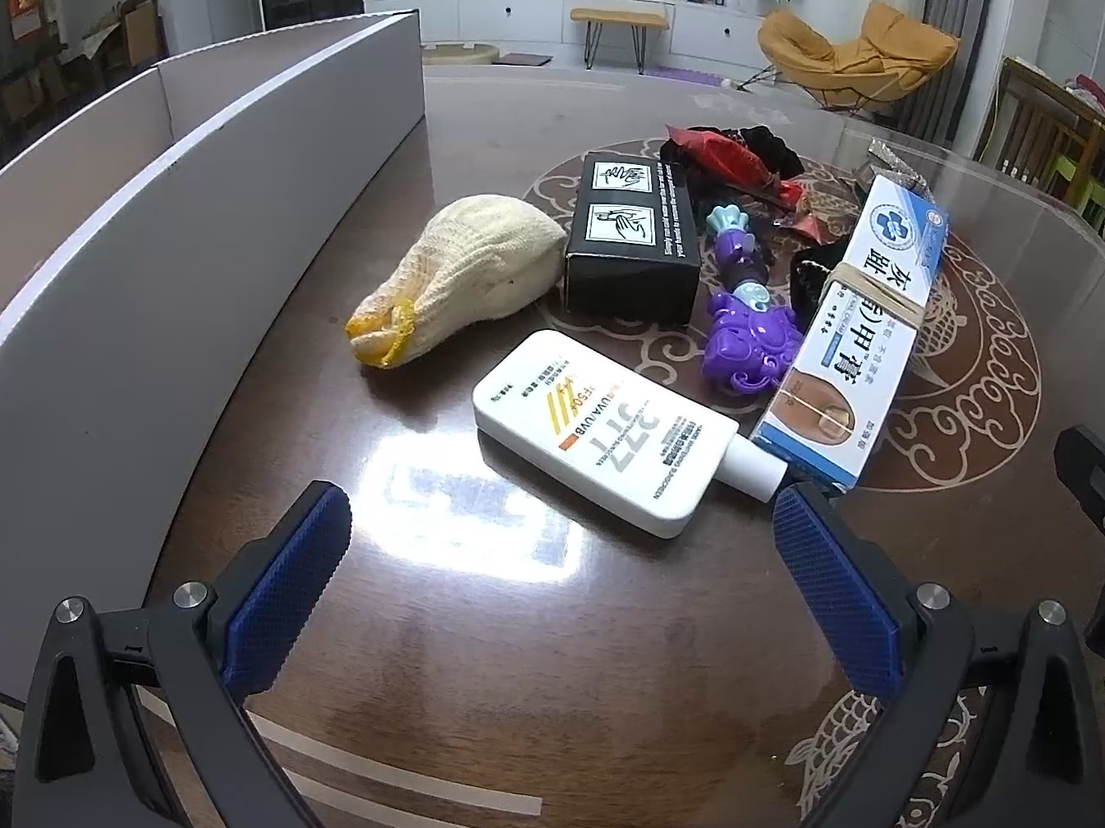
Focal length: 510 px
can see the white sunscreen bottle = true
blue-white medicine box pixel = (859, 331)
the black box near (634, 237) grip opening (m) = 0.057
